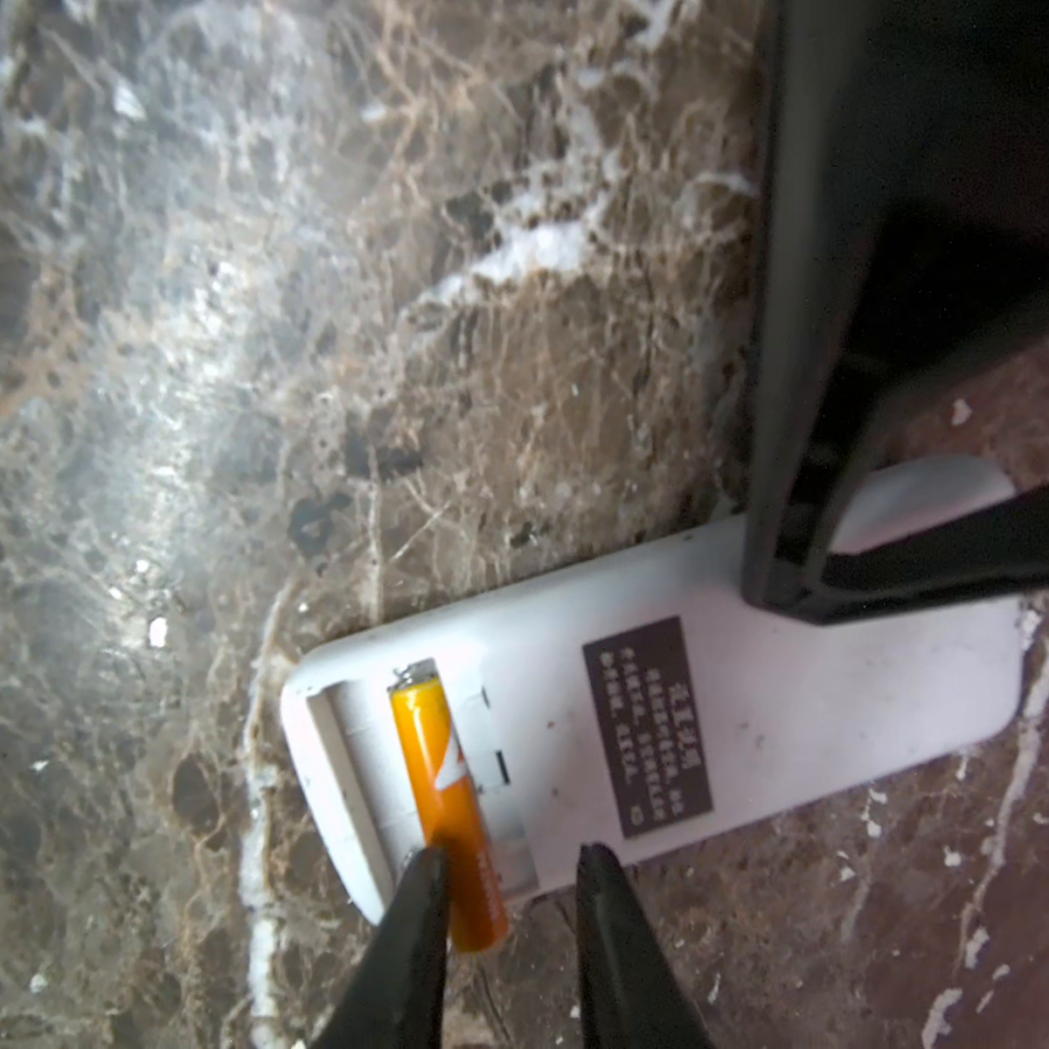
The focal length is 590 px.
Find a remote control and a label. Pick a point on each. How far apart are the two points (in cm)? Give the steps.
Remote control: at (809, 719), depth ≈ 10.5 cm
Label: at (648, 727), depth ≈ 10.2 cm
Difference across the image ≈ 3.0 cm
Depth difference = 10.5 - 10.2 = 0.3 cm
Distance = √(difference across the image² + depth difference²) = √(3.0² + 0.3²) = 3.0 cm
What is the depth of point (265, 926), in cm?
12.3
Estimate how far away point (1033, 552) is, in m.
0.065
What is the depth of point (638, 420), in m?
0.108
